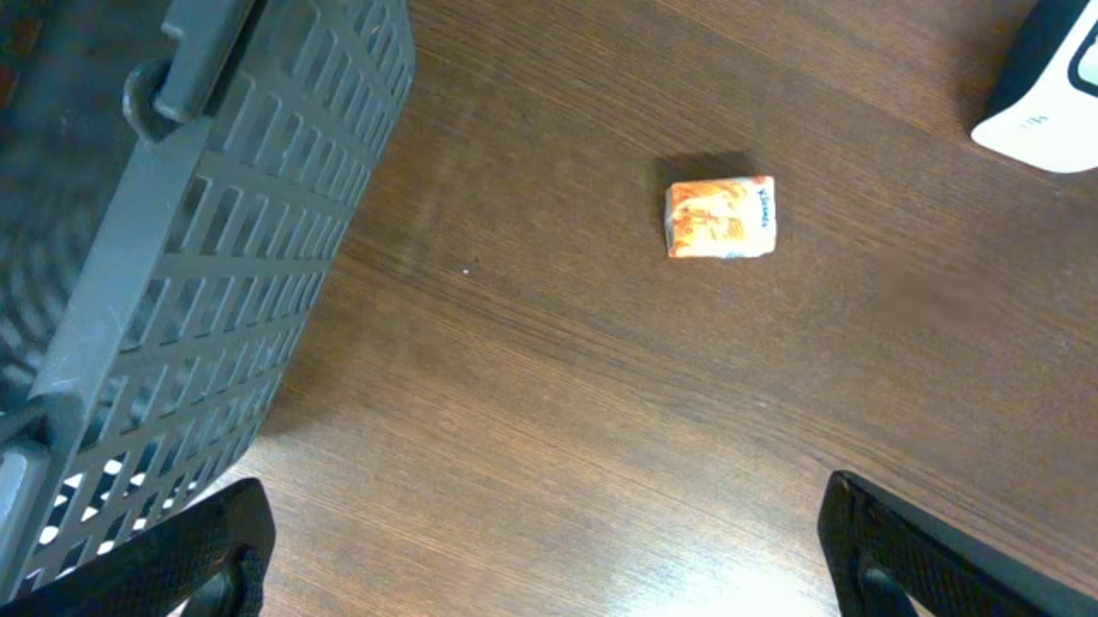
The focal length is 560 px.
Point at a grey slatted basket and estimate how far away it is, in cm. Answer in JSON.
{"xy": [205, 257], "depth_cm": 21.0}
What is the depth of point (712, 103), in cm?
42.0
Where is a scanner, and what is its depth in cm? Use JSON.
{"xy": [1049, 100], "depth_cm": 36.6}
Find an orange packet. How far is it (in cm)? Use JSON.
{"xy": [721, 218], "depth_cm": 39.5}
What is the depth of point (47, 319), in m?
0.400
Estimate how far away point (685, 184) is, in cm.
40.0
